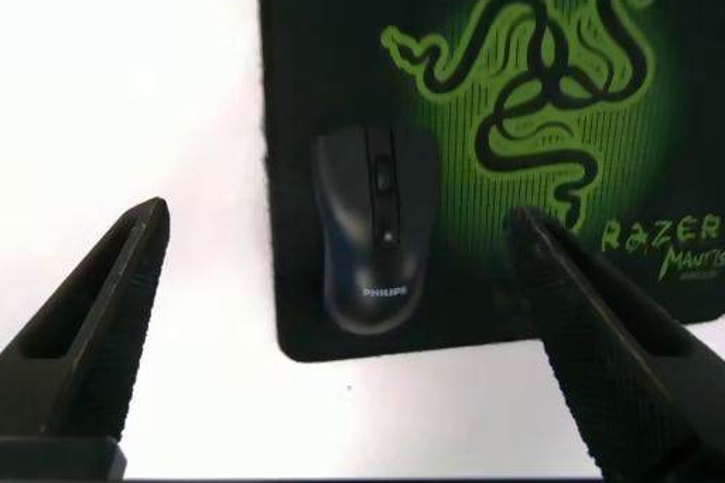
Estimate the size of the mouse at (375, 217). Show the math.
Physical size ~ 11.0 cm
Edge pixels: (375, 126), (375, 334)
Apparent size = 334 - 126 = 208 px
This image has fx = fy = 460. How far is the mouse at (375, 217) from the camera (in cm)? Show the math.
Depth = focal length * physical size / apparent size = 460 * 11.0 / 208 = 24.3 cm
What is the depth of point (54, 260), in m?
0.226
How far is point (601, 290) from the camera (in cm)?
8.6
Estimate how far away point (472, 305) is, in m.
0.255
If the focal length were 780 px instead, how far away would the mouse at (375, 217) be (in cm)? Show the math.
Depth = focal length * physical size / apparent size = 780 * 11.0 / 208 = 41.2 cm
